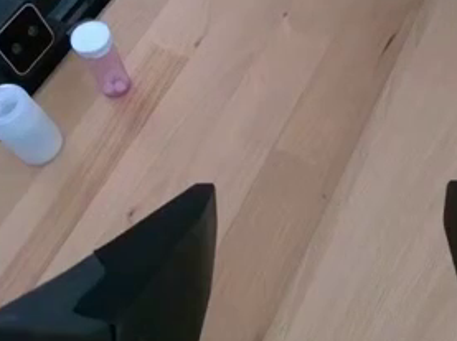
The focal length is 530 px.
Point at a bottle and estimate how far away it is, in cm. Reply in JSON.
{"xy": [12, 114], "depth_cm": 33.3}
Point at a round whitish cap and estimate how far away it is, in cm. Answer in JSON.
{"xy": [91, 37], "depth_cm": 35.8}
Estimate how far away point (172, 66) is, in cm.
42.0
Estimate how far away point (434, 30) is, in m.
0.38
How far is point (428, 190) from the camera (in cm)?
31.7
